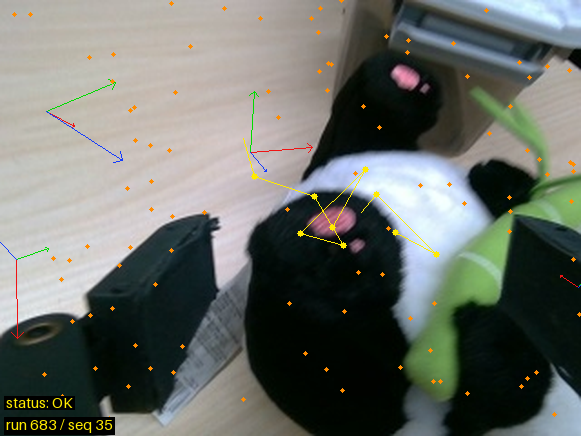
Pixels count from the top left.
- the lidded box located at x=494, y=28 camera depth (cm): 21
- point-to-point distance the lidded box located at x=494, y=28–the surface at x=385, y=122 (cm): 9
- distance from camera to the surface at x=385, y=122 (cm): 19
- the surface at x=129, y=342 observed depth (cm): 7
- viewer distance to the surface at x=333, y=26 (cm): 43
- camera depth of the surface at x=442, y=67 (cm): 25
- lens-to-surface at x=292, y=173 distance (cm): 29
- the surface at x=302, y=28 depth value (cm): 41
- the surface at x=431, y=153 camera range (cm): 33
